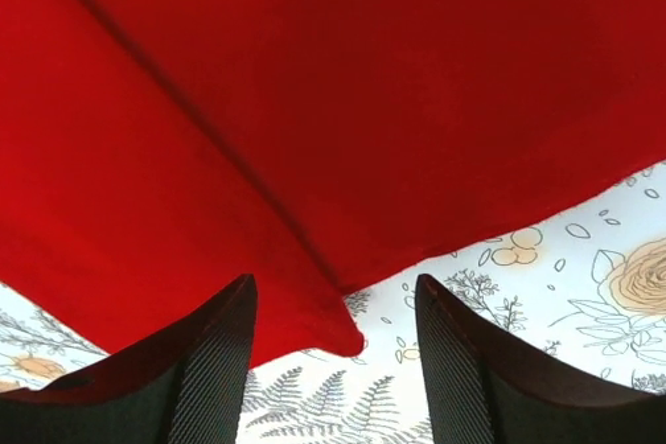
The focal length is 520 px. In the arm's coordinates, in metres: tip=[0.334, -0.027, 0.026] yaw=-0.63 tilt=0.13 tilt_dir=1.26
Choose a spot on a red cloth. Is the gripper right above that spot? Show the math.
Red cloth: pixel (313, 91)
Going straight down, the gripper lands at: (336, 247)
Gap right in the picture ~ -0.004 m
Gap up in the picture ~ 0.054 m
Picture right, in the arm's axes = (cos(yaw), sin(yaw)) = (cos(-0.63), sin(-0.63)) = (0.808, -0.589)
Picture up, in the arm's axes = (-sin(yaw), cos(yaw)) = (0.589, 0.808)
Move = gap right * picture right + gap up * picture up = -0.004 * (0.808, -0.589) + 0.054 * (0.589, 0.808) = (0.029, 0.046) m
Goal = tip + move = (0.334, -0.027) + (0.029, 0.046) = (0.363, 0.019) m
Length of the move = sqrt(0.029**2 + 0.046**2) = 0.054 m
Lined up (within 0.02 m)? 0.054 >= 0.02, so no
